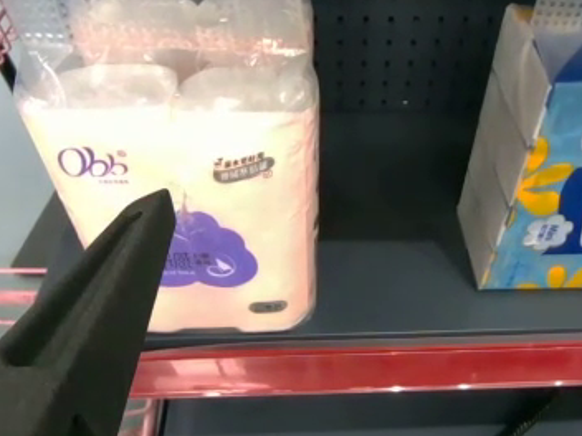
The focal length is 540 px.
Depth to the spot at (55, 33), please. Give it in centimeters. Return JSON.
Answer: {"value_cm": 28.9}
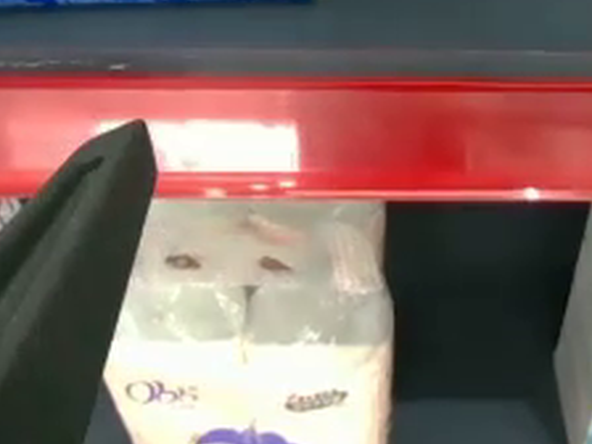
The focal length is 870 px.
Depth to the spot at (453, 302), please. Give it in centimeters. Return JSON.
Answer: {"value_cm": 66.1}
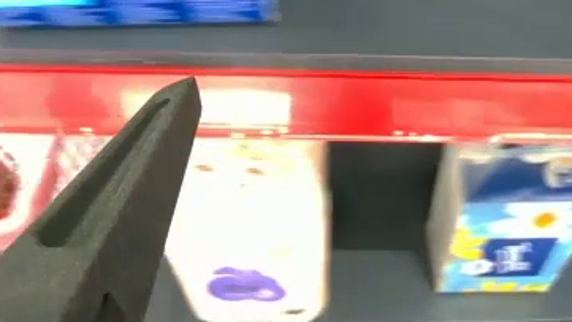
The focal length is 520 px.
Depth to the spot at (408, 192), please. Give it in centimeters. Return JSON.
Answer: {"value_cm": 66.9}
